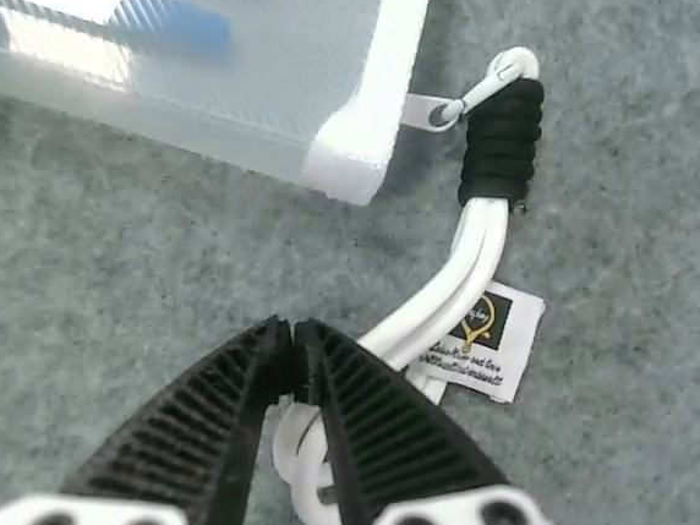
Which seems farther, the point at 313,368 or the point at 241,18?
the point at 241,18

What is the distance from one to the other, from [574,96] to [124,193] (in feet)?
0.40

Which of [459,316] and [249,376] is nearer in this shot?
[249,376]

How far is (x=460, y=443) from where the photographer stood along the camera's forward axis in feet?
0.30

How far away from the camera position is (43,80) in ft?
0.43

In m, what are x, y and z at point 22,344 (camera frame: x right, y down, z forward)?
(-0.078, 0.019, 0.130)

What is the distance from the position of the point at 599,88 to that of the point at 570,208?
0.114ft

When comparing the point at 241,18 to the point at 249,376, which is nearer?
the point at 249,376

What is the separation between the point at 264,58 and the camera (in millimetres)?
139

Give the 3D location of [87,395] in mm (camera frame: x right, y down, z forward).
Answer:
(-63, 32, 131)

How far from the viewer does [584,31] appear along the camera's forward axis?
6.19 inches

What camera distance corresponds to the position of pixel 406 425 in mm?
96

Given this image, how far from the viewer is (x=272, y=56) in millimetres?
139

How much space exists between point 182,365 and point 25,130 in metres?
0.07

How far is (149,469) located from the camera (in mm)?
83

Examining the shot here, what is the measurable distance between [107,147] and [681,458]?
170 mm

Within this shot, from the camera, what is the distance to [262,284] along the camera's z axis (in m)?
0.14
